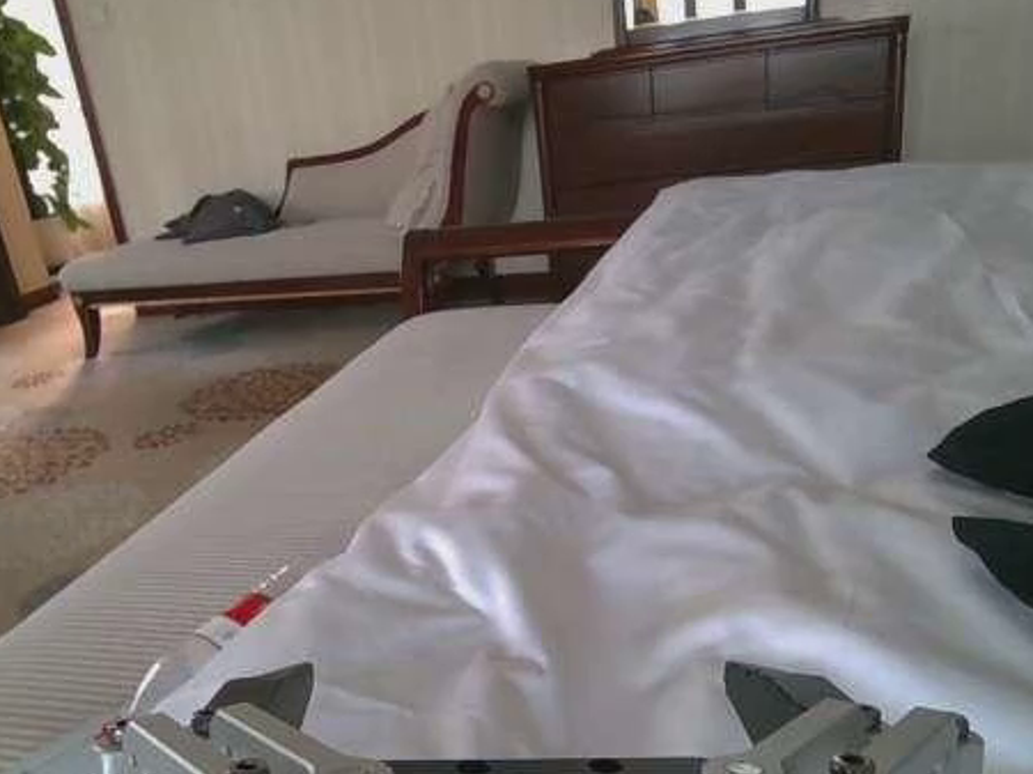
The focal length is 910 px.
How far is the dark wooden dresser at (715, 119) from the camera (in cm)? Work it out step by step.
Real size ≈ 112.5 cm
Endpoints: (541, 143), (900, 94)
Size in pixels = sqrt((900 - 541)^2 + (143 - 94)^2) = 362 px
Distance from the camera = focal length * real size / size in pixels = 910 * 112.5 / 362 = 282.8 cm
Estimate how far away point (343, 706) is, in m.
0.342
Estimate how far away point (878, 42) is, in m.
2.694
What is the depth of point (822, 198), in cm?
129.0
